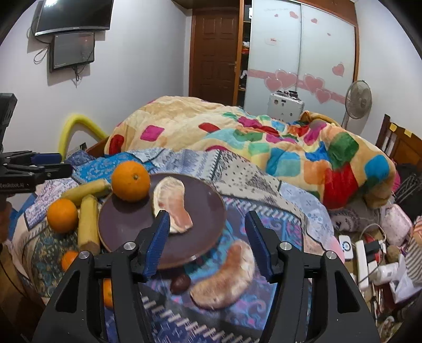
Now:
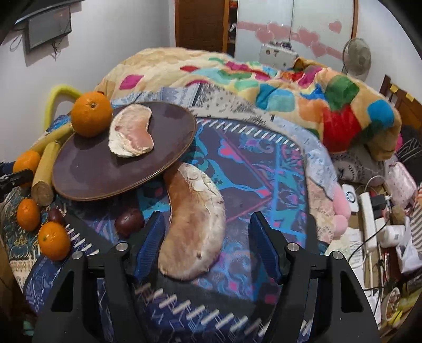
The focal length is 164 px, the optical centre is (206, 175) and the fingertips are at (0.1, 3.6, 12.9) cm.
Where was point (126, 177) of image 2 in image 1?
[174, 250]
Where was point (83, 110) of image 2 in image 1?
[127, 182]
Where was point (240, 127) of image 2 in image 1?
[257, 207]
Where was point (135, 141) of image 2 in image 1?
[177, 219]
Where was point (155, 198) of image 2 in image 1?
[196, 265]
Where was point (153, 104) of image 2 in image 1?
[184, 177]
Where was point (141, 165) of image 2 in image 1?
[185, 242]
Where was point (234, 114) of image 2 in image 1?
[252, 194]
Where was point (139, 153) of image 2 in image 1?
[182, 230]
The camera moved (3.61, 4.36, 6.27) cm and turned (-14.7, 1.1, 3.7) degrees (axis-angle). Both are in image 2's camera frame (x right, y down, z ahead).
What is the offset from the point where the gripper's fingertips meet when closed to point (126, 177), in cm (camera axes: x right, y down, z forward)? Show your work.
Match in image 1: (174, 250)
Lens distortion: small
With the camera's turn undone = (174, 250) rotated by (14.7, -1.1, -3.7) degrees = (177, 206)
Parallax in x = 177 - 126 = 51 px
Pixels from centre = 177 - 206 = -29 px
Depth = (focal length * move right - pixels from centre * move ahead) / parallax = (164 * 3.61 - (-29) * 6.27) / 51 = (592.04 - (-181.83)) / 51 = 773.87 / 51 = 15.2 cm
Right of the camera ≈ -8.1 cm
Down from the camera ≈ 0.2 cm
From the fingertips = (right, down, depth) - fingertips = (-8.1, 0.2, 15.2) - (0.1, 3.6, 12.9) = (-8.2, -3.4, 2.3) cm
Would the fingertips close on that exact spot? no
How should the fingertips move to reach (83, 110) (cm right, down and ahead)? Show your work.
Match in image 1: (127, 182)
Lens distortion: too large to triangulate
Depth ≈ 15.8 cm
Right of the camera ≈ -16.3 cm
Down from the camera ≈ -8.6 cm
From the fingertips = (right, down, depth) - fingertips = (-16.3, -8.6, 15.8) - (0.1, 3.6, 12.9) = (-16.4, -12.2, 2.9) cm
Would the fingertips close on that exact spot? no
